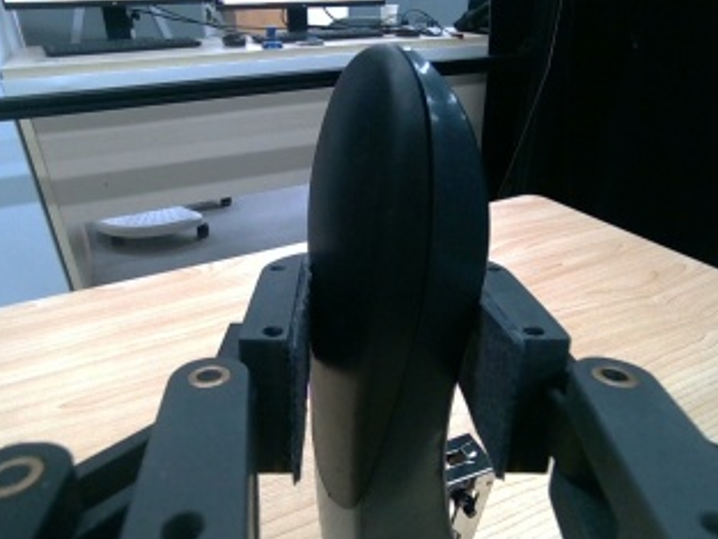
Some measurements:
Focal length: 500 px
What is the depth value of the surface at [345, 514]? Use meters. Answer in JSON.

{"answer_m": 0.10}

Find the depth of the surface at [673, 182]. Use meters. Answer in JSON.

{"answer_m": 1.32}

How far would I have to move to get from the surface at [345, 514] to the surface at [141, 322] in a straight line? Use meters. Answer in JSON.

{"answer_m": 0.41}

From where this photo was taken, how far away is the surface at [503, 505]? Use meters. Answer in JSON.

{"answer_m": 0.30}

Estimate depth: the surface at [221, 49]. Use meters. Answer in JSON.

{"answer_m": 1.43}

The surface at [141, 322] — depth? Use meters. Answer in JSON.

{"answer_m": 0.46}

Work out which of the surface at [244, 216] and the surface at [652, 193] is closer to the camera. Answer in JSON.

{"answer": "surface at [652, 193]"}

